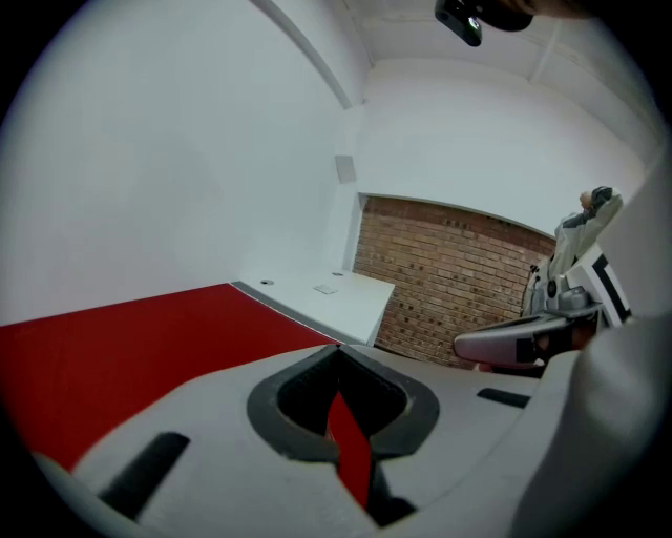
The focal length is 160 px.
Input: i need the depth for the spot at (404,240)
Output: About 130.1 centimetres.
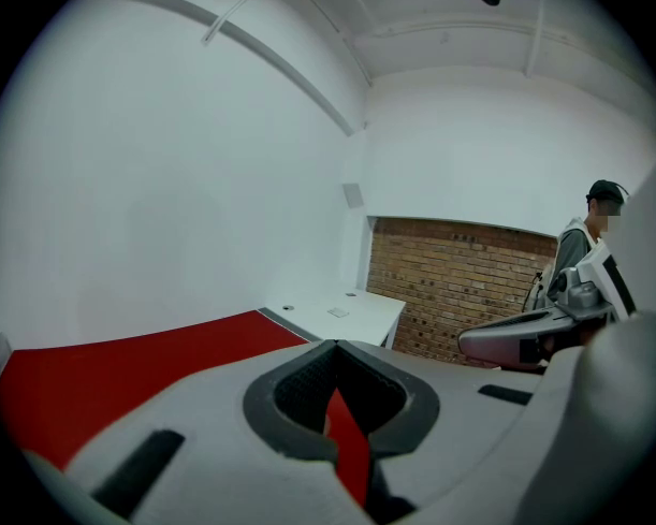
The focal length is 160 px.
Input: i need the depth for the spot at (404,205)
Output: About 122.6 centimetres.
